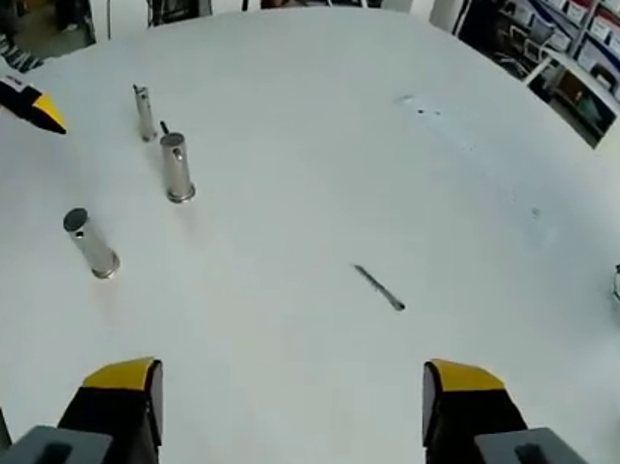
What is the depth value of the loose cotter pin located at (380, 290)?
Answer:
256 millimeters
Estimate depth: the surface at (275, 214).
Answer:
280 millimeters
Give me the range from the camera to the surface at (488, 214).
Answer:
338 millimeters
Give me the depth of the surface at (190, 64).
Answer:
419 millimeters
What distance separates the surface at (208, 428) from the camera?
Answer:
172 millimeters
